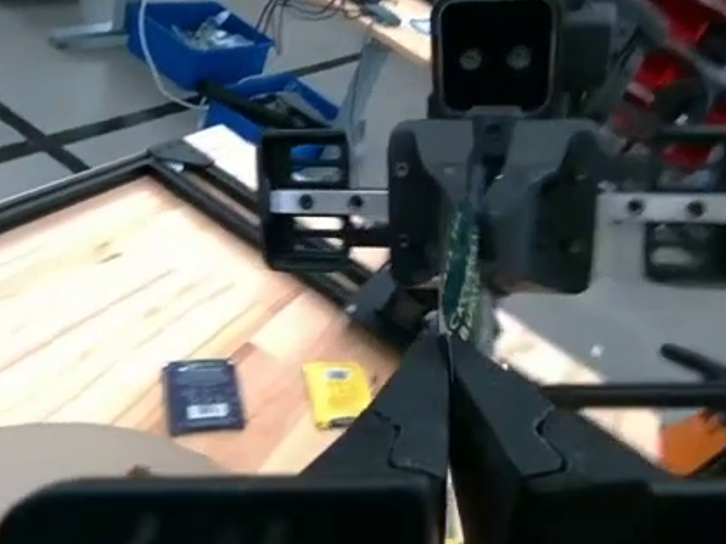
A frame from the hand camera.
Query: Say the depth of the point at [109, 313]. In millimetres, please. Answer in JSON.
Result: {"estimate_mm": 545}
Query: what is distance of the point at [67, 4] to the camera
In millimetres, please. Answer in JSON.
Result: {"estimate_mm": 2835}
Query: how far is the point at [67, 4] from the point at [709, 174] in real life
In millimetres, please. Answer in JSON.
Result: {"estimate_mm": 3326}
Query: depth from camera for the point at [471, 97]
In millimetres, please. Answer in JSON.
Result: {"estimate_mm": 225}
Query: camera to the point at [709, 174] distance pls
In millimetres, please. Answer in JSON.
Result: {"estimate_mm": 200}
Query: Find the depth of the point at [123, 25]. In millimetres, please. Answer in JSON.
Result: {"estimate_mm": 2701}
Query: How far away from the viewer does the point at [637, 536] sit (millimetres)? Answer in JSON.
Result: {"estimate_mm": 36}
Query: Let me know the depth of the point at [527, 443]. In millimetres, please. Answer in JSON.
Result: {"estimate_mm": 65}
